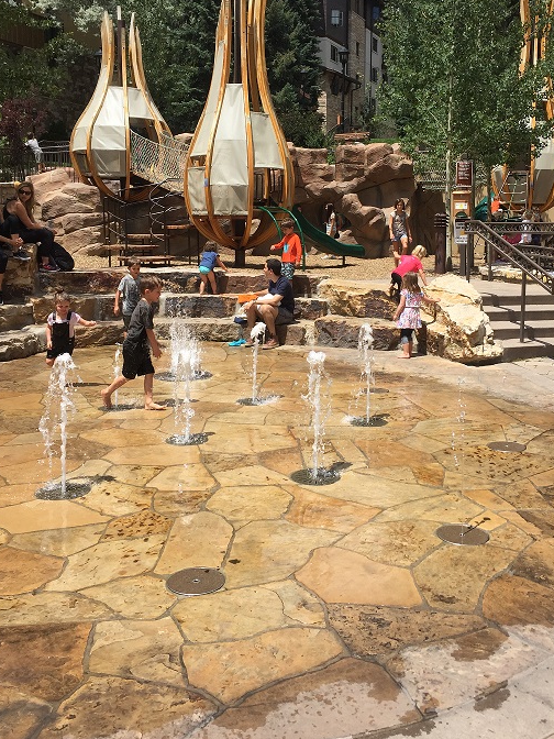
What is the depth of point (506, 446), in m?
6.01
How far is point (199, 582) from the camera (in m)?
3.74
